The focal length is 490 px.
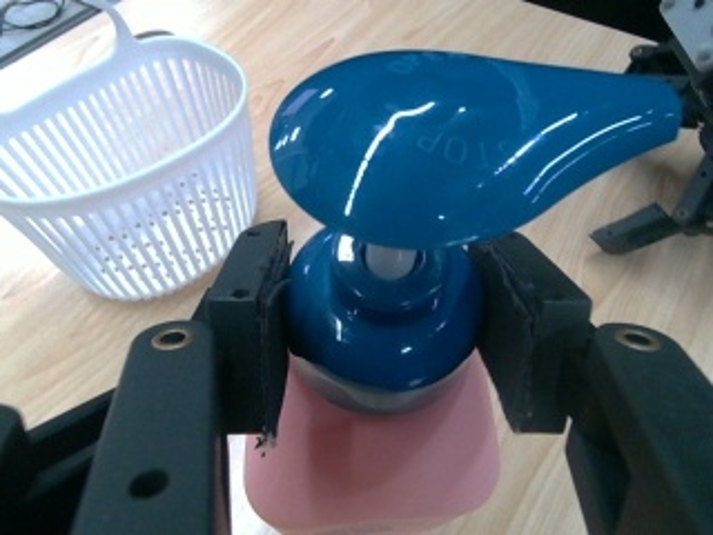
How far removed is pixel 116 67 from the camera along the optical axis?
261 millimetres

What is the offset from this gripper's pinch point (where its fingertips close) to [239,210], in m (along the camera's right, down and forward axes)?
(-0.075, -0.035, 0.166)

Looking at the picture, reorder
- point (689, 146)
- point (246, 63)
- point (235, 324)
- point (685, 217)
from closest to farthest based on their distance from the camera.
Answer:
point (235, 324)
point (685, 217)
point (689, 146)
point (246, 63)

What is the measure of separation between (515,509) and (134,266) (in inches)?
8.76

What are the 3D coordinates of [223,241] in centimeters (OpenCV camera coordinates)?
(-7.6, -1.5, 27.7)

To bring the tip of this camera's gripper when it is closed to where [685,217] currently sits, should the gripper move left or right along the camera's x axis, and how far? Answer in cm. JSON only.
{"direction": "right", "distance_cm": 16.4}

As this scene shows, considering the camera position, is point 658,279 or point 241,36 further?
point 241,36

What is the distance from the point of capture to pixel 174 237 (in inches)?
9.77

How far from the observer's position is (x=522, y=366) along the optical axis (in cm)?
7.9

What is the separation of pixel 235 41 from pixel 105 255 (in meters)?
0.275

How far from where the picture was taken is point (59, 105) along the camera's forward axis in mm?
250

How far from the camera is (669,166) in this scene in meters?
0.340

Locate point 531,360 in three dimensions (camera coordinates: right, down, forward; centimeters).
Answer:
(2.8, 1.5, 7.7)

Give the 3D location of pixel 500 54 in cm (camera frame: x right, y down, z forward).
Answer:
(12.2, -18.2, 41.3)

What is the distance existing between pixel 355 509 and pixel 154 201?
0.580 ft

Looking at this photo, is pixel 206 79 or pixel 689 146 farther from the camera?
pixel 689 146

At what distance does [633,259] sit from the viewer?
297 millimetres

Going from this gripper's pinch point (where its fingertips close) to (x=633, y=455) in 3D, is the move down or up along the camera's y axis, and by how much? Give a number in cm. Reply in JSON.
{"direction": "down", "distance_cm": 1.9}

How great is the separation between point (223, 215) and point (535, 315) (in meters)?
0.216

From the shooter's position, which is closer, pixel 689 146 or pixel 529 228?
pixel 529 228

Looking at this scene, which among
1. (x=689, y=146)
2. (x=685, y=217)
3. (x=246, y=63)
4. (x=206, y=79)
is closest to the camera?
(x=685, y=217)

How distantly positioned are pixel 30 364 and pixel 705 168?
1.244 ft

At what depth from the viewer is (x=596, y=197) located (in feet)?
1.071

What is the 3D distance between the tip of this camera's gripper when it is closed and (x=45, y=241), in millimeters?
200

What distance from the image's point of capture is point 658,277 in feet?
0.950

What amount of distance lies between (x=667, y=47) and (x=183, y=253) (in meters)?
0.310

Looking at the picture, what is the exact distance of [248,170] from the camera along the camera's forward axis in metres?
0.272
